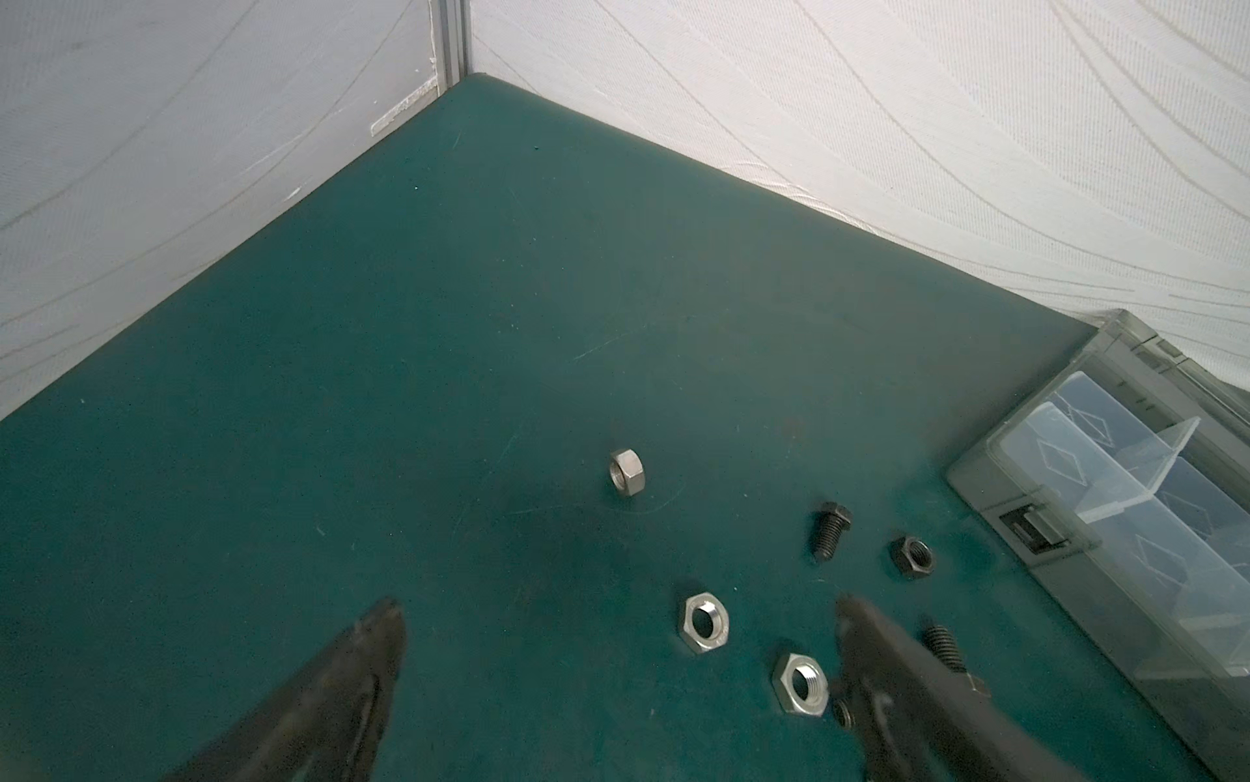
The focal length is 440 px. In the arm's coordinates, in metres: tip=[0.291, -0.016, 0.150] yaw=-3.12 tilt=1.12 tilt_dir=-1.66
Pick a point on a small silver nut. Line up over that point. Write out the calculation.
Small silver nut: at (700, 604)
Going straight down, the gripper lands at: (551, 685)
Gap right in the image ≈ 0.075 m
Gap up in the image ≈ 0.032 m
Image right, in the arm's axes = (cos(yaw), sin(yaw)) = (cos(-3.12), sin(-3.12)) = (-1.000, -0.022)
Image up, in the arm's axes = (-sin(yaw), cos(yaw)) = (0.022, -1.000)
Move = gap right · image right + gap up · image up = 0.075 · (-1.000, -0.022) + 0.032 · (0.022, -1.000) = (-0.074, -0.034) m
Goal = tip + move = (0.291, -0.016) + (-0.074, -0.034) = (0.217, -0.050) m
Length of the move = √((-0.074)² + (-0.034)²) = 0.081 m
Already lined up (within 0.02 m)? 0.081 ≥ 0.02, so no
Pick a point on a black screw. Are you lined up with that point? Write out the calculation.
Black screw: at (835, 514)
Going straight down, the gripper lands at: (551, 685)
Gap right in the image ≈ 0.167 m
Gap up in the image ≈ 0.081 m
Image right, in the arm's axes = (cos(yaw), sin(yaw)) = (cos(-3.12), sin(-3.12)) = (-1.000, -0.022)
Image up, in the arm's axes = (-sin(yaw), cos(yaw)) = (0.022, -1.000)
Move = gap right · image right + gap up · image up = 0.167 · (-1.000, -0.022) + 0.081 · (0.022, -1.000) = (-0.165, -0.085) m
Goal = tip + move = (0.291, -0.016) + (-0.165, -0.085) = (0.126, -0.101) m
Length of the move = √((-0.165)² + (-0.085)²) = 0.186 m
Lined up (within 0.02 m)? 0.186 ≥ 0.02, so no
